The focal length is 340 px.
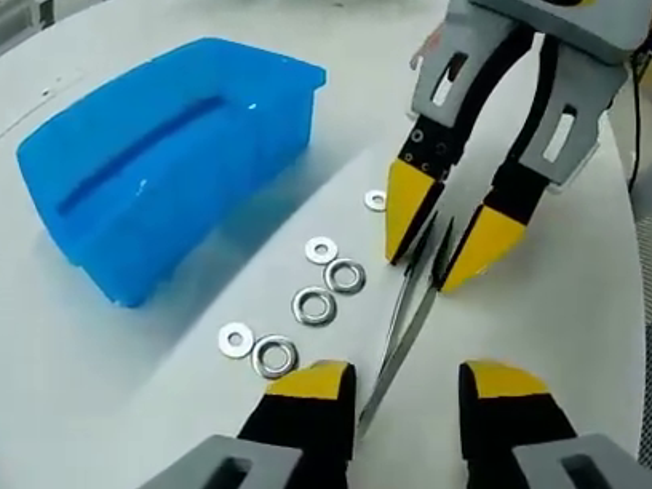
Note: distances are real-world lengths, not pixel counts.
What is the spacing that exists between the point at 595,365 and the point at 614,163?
9.84 inches

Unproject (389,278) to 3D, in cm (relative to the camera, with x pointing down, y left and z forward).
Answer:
(1.7, -3.0, 15.8)

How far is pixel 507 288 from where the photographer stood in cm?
15.6

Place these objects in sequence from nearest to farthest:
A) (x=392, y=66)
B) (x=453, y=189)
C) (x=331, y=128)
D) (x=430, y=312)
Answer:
(x=430, y=312), (x=453, y=189), (x=331, y=128), (x=392, y=66)

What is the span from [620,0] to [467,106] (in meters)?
0.080

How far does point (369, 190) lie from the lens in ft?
0.638

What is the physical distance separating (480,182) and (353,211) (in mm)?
93

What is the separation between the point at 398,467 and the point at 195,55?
275 millimetres

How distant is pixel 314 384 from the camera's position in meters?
0.099

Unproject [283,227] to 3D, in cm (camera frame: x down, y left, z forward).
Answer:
(-0.8, 2.2, 17.5)

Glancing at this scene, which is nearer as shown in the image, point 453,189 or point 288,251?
point 288,251

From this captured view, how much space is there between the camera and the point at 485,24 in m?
0.106

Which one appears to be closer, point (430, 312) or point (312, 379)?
point (312, 379)

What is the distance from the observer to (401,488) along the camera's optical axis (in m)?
0.100

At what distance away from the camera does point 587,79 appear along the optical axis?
0.092 m

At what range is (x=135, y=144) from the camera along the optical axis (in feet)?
0.671

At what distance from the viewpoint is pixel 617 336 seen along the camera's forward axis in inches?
5.21

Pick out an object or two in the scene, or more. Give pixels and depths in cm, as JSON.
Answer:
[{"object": "washers", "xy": [314, 304], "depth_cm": 14.9}]
